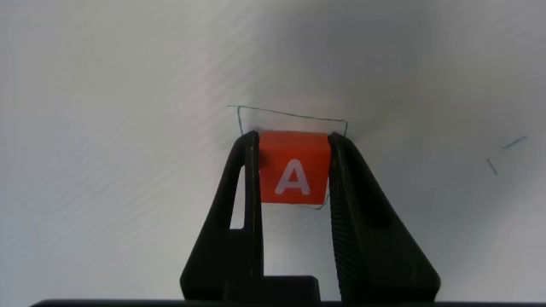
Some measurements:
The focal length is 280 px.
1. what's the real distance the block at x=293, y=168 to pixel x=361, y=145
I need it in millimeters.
Approx. 33 mm.
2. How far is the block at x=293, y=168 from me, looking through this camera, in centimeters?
Approx. 11.6 cm.
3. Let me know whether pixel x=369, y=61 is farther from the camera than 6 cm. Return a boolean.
True
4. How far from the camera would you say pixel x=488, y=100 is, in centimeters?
Approx. 10.9 cm.
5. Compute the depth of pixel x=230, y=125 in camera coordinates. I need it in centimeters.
Approx. 12.4 cm.
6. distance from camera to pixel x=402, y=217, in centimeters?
Approx. 14.0 cm.
